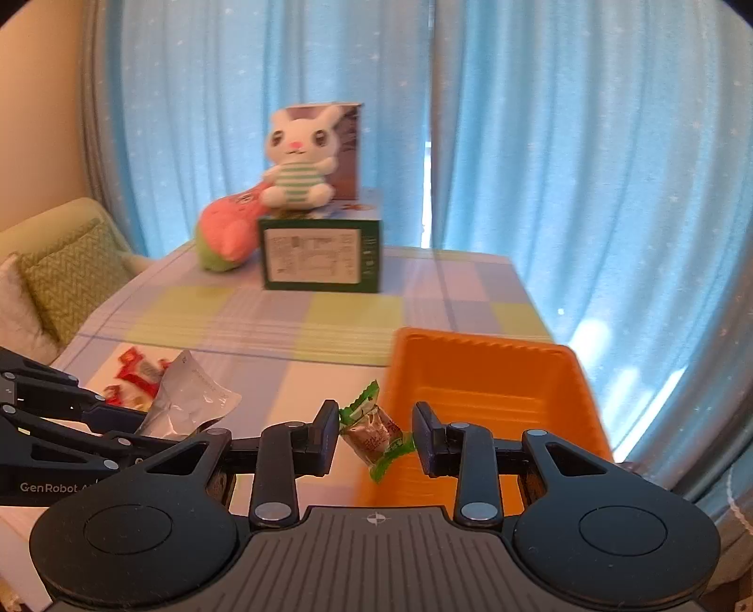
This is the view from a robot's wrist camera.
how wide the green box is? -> 13.6 centimeters
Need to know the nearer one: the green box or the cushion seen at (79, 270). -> the green box
